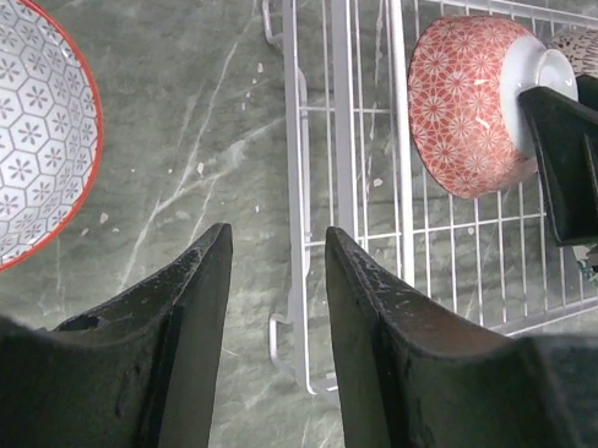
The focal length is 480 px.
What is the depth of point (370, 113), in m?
0.378
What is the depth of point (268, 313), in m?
0.333
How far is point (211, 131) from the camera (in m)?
0.317
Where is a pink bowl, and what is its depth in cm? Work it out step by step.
Pixel: (472, 66)
Endpoints: (434, 178), (521, 27)
Size in the image = √((521 - 434)² + (178 - 27)²) = 174 px
Physical size ≈ 9.7 cm
Depth = focal length × physical size / size in the image = 480 × 9.7 / 174 = 26.8 cm
